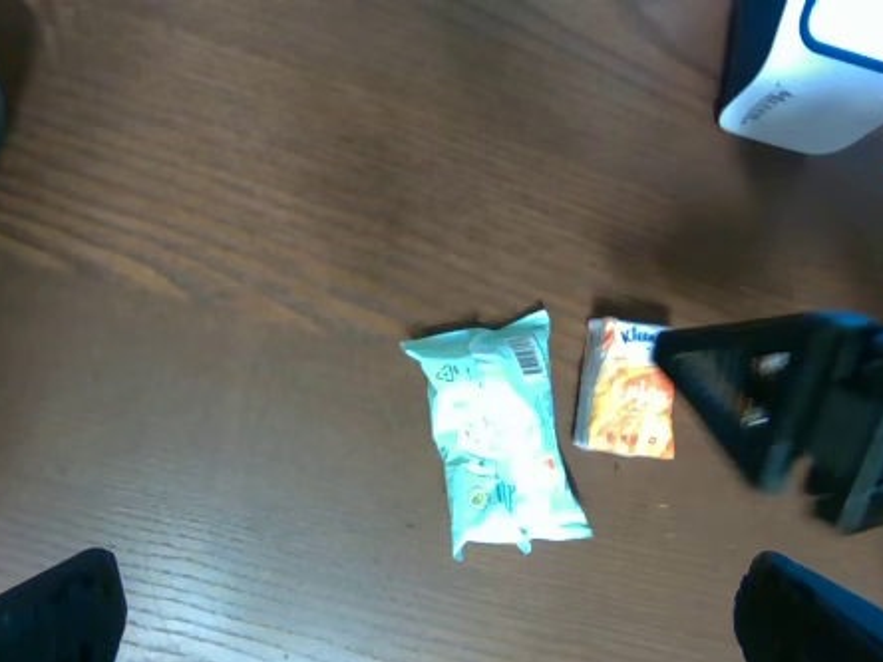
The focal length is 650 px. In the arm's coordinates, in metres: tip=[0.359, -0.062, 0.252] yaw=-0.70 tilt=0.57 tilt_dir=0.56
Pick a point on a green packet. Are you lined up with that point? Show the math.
Green packet: pixel (486, 366)
Spot straight below the gripper: (328, 459)
Offset right in the image ~ 0.077 m
Offset up in the image ~ 0.051 m
Image right, in the arm's axes = (cos(yaw), sin(yaw)) = (cos(-0.70), sin(-0.70)) = (0.765, -0.644)
Image up, in the arm's axes = (-sin(yaw), cos(yaw)) = (0.644, 0.765)
Move = offset right * image right + offset up * image up = 0.077 * (0.765, -0.644) + 0.051 * (0.644, 0.765) = (0.092, -0.011) m
Target = tip + move = (0.359, -0.062) + (0.092, -0.011) = (0.451, -0.073) m
Length of the move = sqrt(0.092**2 + (-0.011)**2) = 0.093 m
Lined up (within 0.02 m)? 0.093 >= 0.02, so no
